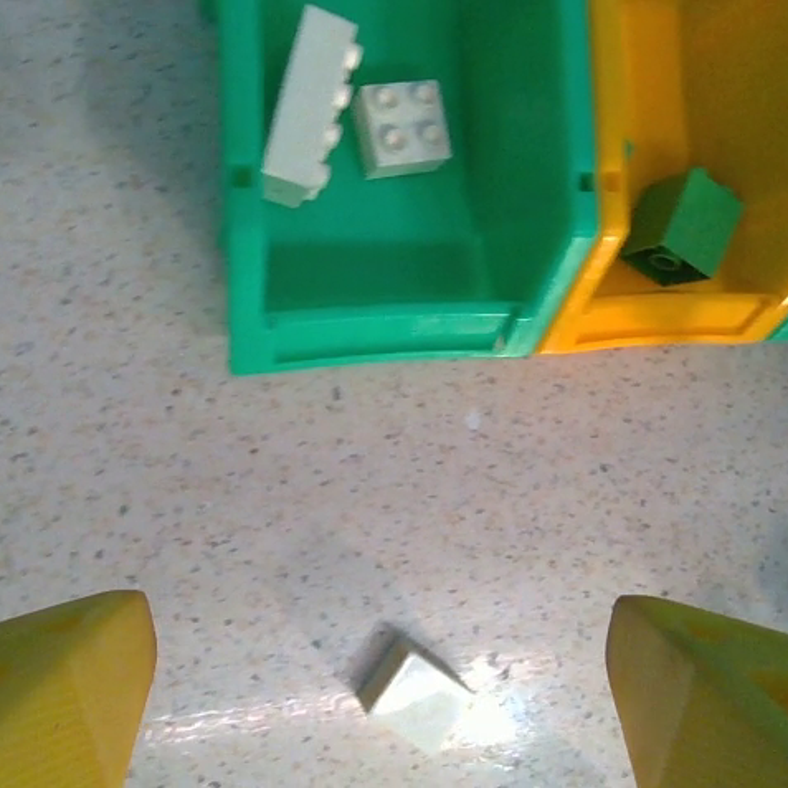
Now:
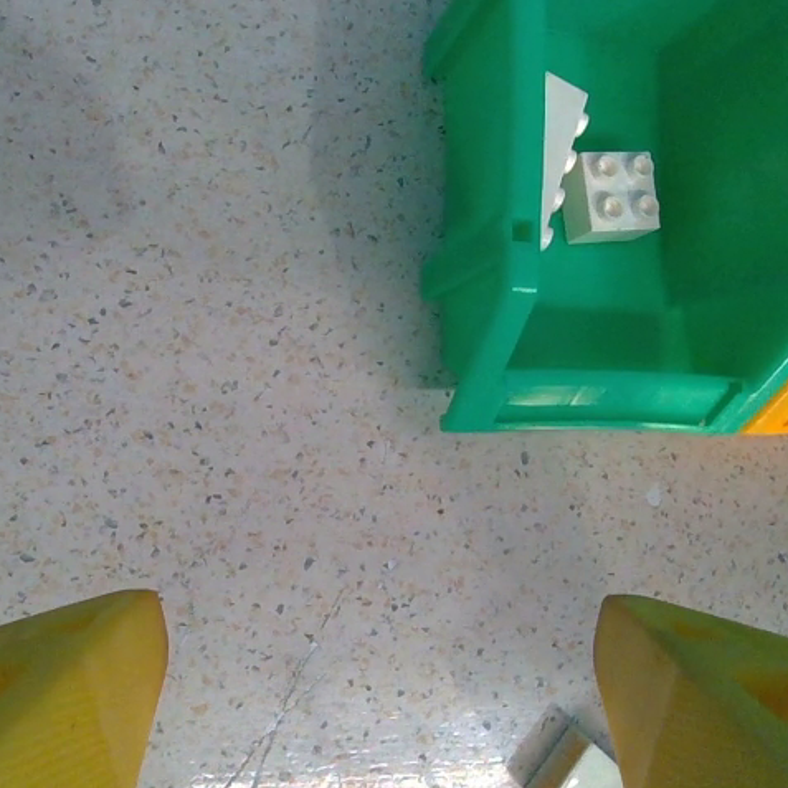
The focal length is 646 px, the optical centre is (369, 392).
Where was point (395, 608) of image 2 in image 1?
[215, 545]
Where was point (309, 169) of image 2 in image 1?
[86, 122]
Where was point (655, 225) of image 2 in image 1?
[445, 155]
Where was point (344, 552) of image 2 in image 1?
[158, 497]
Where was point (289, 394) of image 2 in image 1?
[87, 350]
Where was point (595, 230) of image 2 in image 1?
[383, 164]
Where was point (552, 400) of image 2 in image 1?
[333, 338]
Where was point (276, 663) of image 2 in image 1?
hidden
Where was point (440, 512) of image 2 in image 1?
[253, 452]
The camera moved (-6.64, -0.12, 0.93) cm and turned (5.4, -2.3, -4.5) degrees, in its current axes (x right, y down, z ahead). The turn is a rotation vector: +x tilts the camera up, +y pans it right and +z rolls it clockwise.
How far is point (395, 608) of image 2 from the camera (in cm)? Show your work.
Same point in image 1: (215, 545)
Lens distortion: small
Corrected for the turn = (215, 545) rotated by (-5.4, 2.3, 4.5) degrees = (224, 597)
Shift in x = 224 - 395 = -171 px
Pixels from centre = 224 - 369 = -145 px
Depth = (focal length * move right - pixels from centre * move ahead) / shift = (646 * (-6.64) - (-145) * 0.93) / (-171) = (-4289.44 - (-134.85)) / (-171) = -4154.59 / (-171) = 24.3 cm
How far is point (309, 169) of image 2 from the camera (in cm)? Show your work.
Same point in image 1: (86, 122)
Lens distortion: small
Corrected for the turn = (86, 122) rotated by (-5.4, 2.3, 4.5) degrees = (144, 176)
Shift in x = 144 - 309 = -165 px
Pixels from centre = 144 - 369 = -225 px
Depth = (focal length * move right - pixels from centre * move ahead) / shift = (646 * (-6.64) - (-225) * 0.93) / (-165) = (-4289.44 - (-209.25)) / (-165) = -4080.19 / (-165) = 24.7 cm
